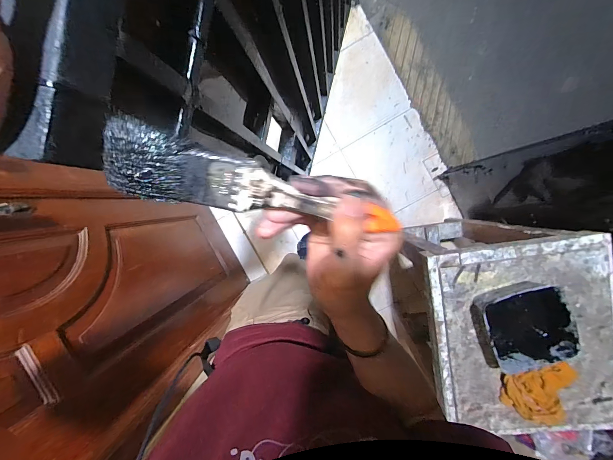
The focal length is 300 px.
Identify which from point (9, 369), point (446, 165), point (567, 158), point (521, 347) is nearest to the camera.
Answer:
point (9, 369)

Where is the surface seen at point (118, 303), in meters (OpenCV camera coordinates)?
(-0.478, 0.186, 0.759)

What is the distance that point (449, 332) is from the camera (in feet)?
2.213

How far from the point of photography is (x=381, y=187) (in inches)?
58.83

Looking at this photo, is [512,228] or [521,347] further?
[512,228]

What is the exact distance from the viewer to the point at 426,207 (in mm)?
1472

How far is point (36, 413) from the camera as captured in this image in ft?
1.629

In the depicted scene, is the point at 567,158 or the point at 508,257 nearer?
the point at 508,257

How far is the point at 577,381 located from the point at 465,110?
147.3 centimetres

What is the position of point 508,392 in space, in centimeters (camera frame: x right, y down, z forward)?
(43.6, 35.1, 64.3)

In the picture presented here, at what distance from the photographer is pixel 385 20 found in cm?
146.6

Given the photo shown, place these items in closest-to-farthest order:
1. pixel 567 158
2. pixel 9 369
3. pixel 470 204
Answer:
pixel 9 369, pixel 567 158, pixel 470 204

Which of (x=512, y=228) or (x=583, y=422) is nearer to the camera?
(x=583, y=422)

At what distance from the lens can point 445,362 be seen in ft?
2.261

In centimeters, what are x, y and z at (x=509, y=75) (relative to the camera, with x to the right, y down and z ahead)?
(95.0, -72.0, 139.5)

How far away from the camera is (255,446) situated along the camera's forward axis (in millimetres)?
271

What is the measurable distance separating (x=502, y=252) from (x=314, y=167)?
1.002 metres

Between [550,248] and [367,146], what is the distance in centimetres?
98.0

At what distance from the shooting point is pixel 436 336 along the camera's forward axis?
69.9cm

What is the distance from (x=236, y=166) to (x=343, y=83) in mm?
1467

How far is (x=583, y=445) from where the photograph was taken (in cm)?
104.2

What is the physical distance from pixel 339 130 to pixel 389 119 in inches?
9.67

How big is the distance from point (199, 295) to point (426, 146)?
1.222m
